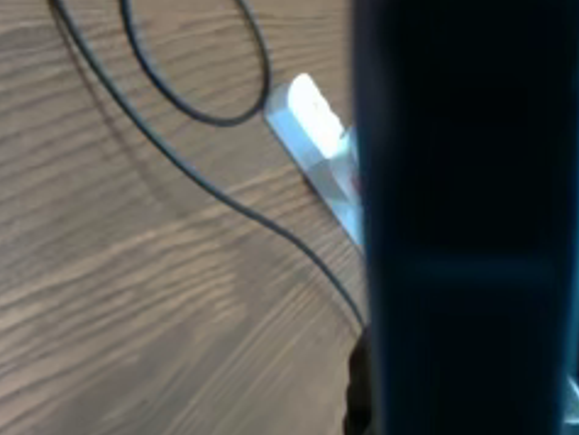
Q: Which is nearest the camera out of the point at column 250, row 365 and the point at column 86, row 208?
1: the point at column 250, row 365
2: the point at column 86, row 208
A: 2
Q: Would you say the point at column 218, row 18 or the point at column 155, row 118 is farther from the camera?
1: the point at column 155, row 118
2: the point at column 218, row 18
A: 2
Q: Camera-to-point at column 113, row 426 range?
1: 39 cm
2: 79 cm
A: 1
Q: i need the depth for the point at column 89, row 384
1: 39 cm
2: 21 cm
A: 1
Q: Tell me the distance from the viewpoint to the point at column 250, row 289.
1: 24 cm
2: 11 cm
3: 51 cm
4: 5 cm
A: 3
